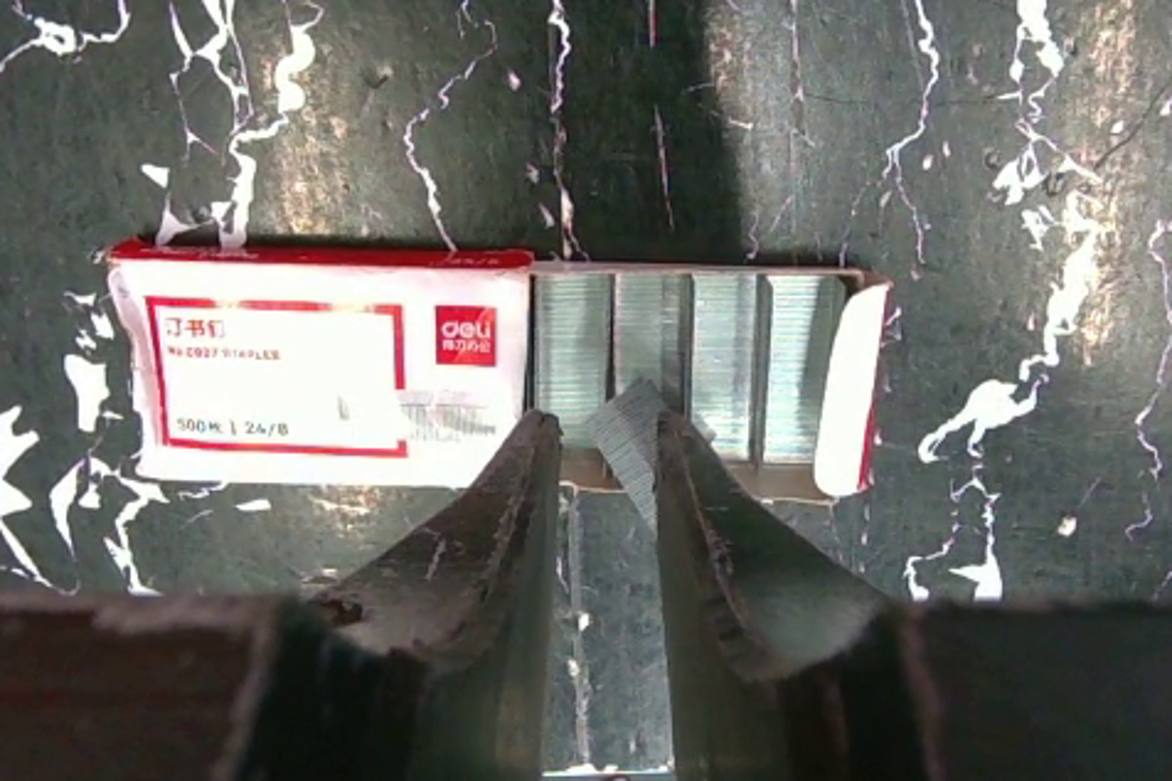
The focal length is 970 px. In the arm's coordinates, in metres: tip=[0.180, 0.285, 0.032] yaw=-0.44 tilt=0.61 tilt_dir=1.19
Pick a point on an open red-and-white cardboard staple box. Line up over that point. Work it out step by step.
Open red-and-white cardboard staple box: at (318, 365)
Spot straight below the gripper: (617, 406)
Error right in the image ≈ -0.049 m
Error up in the image ≈ 0.009 m
Image right, in the arm's axes = (cos(yaw), sin(yaw)) = (cos(-0.44), sin(-0.44)) = (0.905, -0.426)
Image up, in the arm's axes = (-sin(yaw), cos(yaw)) = (0.426, 0.905)
Move = error right × image right + error up × image up = -0.049 × (0.905, -0.426) + 0.009 × (0.426, 0.905) = (-0.041, 0.029) m
New position = tip + move = (0.180, 0.285) + (-0.041, 0.029) = (0.139, 0.314) m
Length of the move = √((-0.041)² + 0.029²) = 0.050 m
Lined up before moving (within 0.02 m)? 0.050 ≥ 0.02, so no
